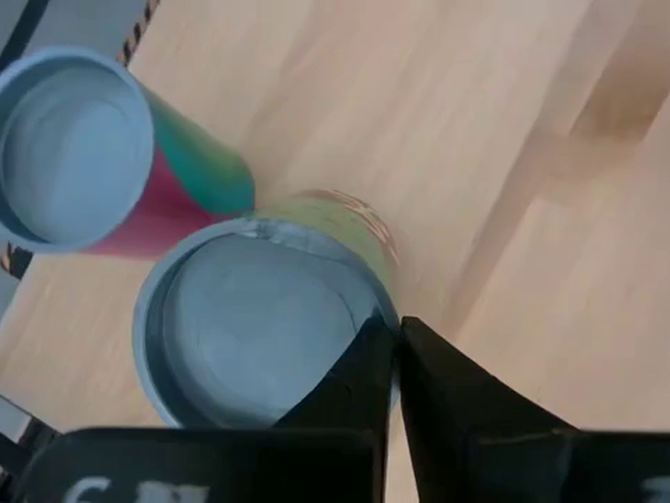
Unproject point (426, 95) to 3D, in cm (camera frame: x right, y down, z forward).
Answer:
(4.2, -7.2, 20.7)

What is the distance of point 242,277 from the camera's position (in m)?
0.119

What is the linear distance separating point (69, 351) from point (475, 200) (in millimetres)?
210

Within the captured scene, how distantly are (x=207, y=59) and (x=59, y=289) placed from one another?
138 mm

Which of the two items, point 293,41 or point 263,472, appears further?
point 293,41

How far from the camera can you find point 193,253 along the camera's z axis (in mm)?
118

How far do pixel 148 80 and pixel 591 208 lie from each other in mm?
302

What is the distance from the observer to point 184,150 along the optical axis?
14.9 cm

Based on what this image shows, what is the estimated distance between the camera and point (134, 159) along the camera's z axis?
0.440 ft

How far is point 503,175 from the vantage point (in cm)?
19.8

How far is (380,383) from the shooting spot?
0.233 ft

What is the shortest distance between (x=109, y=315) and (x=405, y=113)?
0.173 m

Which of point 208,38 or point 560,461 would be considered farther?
point 208,38

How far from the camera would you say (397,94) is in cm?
20.9

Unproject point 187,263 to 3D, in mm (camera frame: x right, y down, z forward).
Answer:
(-39, 3, 120)

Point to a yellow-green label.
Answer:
[339, 221]

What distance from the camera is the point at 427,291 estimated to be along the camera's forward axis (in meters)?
0.199

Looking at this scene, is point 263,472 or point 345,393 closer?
point 263,472
